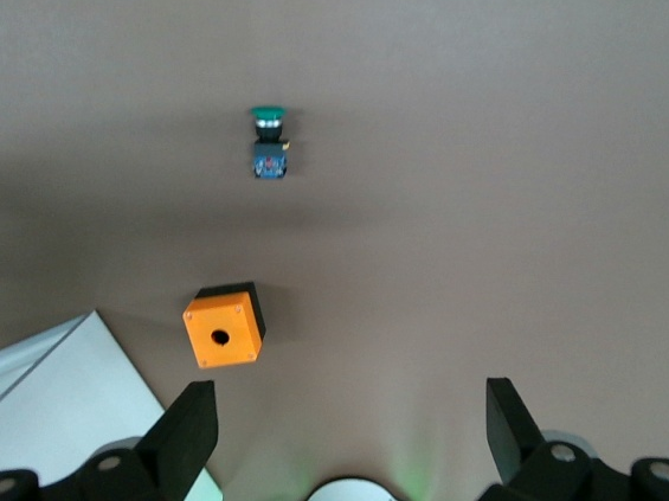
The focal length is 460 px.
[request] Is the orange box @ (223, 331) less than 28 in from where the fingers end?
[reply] Yes
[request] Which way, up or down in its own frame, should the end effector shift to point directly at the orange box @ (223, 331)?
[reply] Down
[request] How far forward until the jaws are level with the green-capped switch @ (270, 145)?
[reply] 36.5 cm
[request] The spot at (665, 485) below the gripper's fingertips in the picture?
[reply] Yes
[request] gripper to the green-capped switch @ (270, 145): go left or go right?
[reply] Left
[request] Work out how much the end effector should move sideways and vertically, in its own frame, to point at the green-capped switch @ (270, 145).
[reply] Left 11.0 cm / up 10.1 cm
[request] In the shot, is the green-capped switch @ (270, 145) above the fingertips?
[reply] Yes
